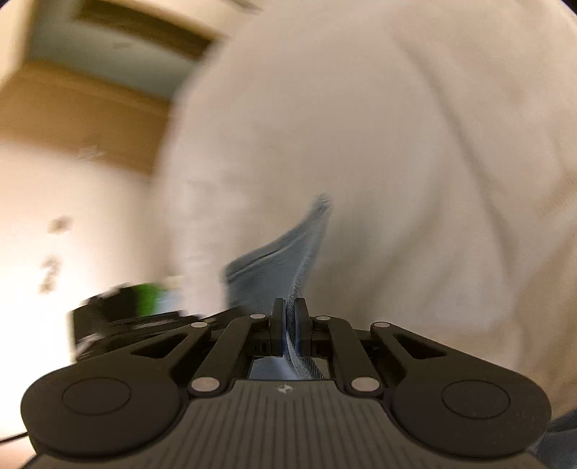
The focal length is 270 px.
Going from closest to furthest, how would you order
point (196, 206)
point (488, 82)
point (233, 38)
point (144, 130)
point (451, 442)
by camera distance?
1. point (451, 442)
2. point (488, 82)
3. point (196, 206)
4. point (233, 38)
5. point (144, 130)

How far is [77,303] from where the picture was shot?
116.7 centimetres

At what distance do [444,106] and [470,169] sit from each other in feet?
0.201

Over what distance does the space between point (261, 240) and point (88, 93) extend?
79.73 inches

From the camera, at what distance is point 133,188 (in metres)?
1.577

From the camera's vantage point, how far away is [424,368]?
0.193ft

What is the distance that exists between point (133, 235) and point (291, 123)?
1552 mm

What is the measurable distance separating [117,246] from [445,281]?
1.711 metres

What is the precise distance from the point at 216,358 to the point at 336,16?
413 mm

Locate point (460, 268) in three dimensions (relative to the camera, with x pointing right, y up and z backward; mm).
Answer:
(116, -17, -154)

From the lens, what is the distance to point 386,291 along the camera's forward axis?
0.191 meters

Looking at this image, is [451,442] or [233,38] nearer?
[451,442]

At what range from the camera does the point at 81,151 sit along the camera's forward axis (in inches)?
51.77

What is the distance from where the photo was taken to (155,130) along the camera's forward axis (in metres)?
1.669

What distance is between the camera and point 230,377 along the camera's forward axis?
6.1cm

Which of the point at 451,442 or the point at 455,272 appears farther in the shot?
the point at 455,272

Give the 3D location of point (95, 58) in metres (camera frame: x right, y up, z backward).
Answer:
(-1.485, 1.429, -1.326)

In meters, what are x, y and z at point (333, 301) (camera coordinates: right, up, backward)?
(0.040, -0.050, -0.224)

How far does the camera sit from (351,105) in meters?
0.248

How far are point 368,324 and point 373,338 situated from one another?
0.115 meters

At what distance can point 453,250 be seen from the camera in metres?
0.160

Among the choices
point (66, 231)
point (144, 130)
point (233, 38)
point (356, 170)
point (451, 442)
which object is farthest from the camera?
point (144, 130)

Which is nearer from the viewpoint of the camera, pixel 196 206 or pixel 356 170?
pixel 356 170
